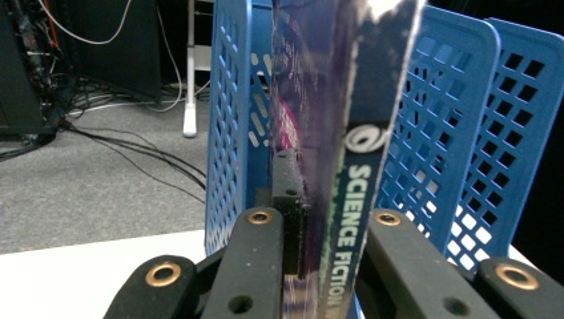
Prompt: Find the distance between the spot at pixel (87, 88) and the camera. In mm, please.
Response: 1800 mm

Prompt: Which is farther away in this picture, the spot at pixel (238, 36) or the spot at pixel (471, 92)?
Response: the spot at pixel (471, 92)

Prompt: Find the distance between the spot at pixel (69, 153) and the camera. In mm, please.
Response: 1320 mm

Prompt: Camera-to-spot at pixel (491, 49) range? In mm, please.
Response: 187 mm

Prompt: What distance is the spot at pixel (161, 53) from the camera at? In mm, please.
Response: 1842 mm

Prompt: From where this photo was taken, how far away is the spot at pixel (436, 64)? In mm, please.
Response: 225 mm

Prompt: Work out how far the spot at pixel (436, 64) is from the spot at pixel (491, 49). In mm, please.
Response: 42 mm

